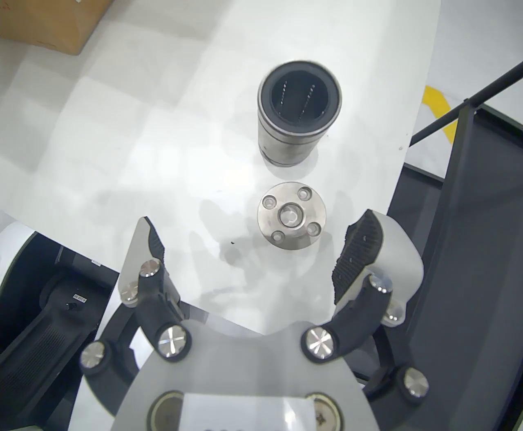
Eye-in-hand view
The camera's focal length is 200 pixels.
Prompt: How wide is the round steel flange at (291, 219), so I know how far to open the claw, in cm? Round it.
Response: 6 cm

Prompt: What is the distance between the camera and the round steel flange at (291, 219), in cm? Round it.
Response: 17 cm

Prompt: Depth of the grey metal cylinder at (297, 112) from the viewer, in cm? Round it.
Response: 15 cm

